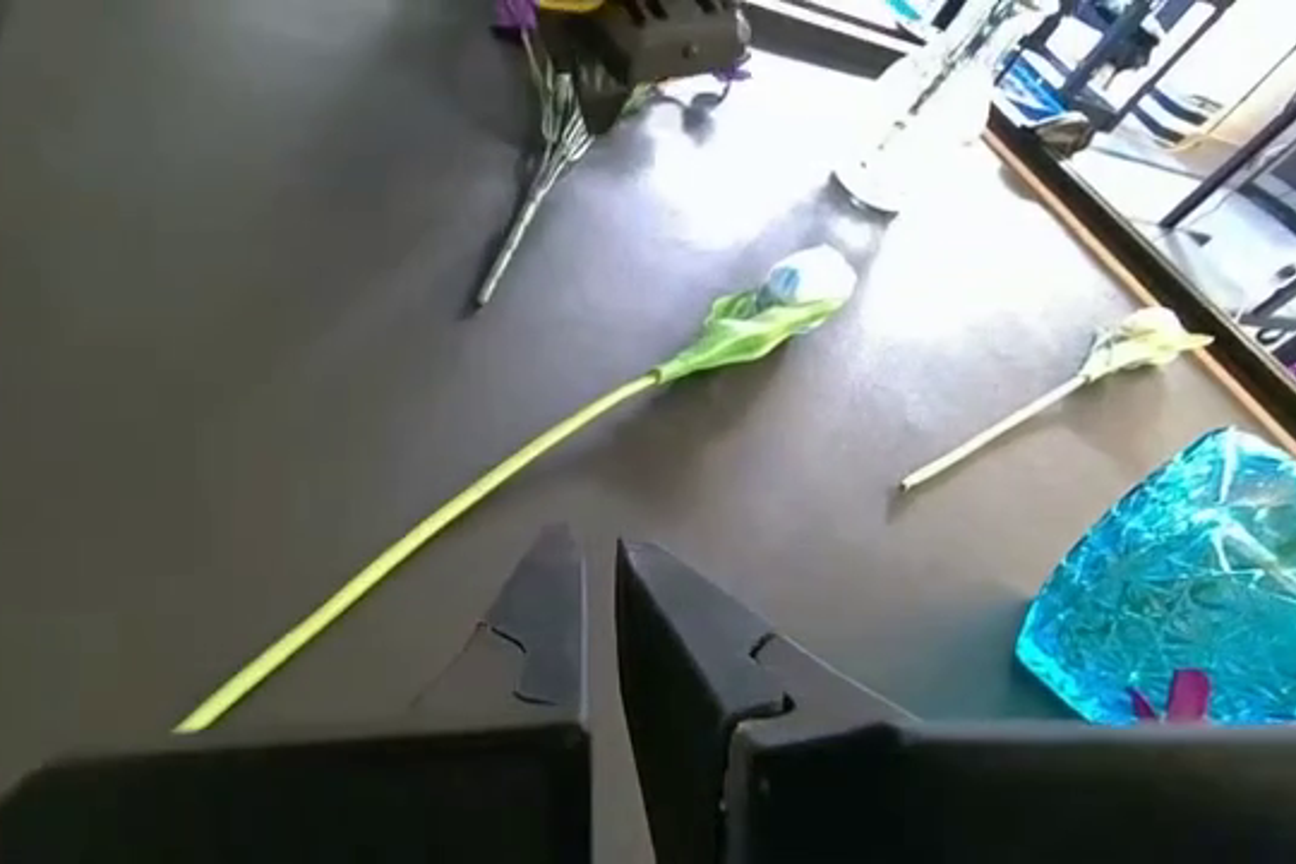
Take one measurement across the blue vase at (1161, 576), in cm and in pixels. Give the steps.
Actual span ≈ 8.1 cm
Edges: (1161, 469), (1161, 704)
Span in pixels = 704 - 469 = 235 px
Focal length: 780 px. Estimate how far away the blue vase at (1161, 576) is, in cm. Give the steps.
Distance = focal length * actual span / span in pixels = 780 * 8.1 / 235 = 26.9 cm
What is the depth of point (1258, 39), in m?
3.62
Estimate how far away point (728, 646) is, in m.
0.07
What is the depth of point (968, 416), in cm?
38.3
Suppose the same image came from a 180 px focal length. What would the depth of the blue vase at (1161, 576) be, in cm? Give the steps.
Distance = focal length * actual span / span in pixels = 180 * 8.1 / 235 = 6.2 cm
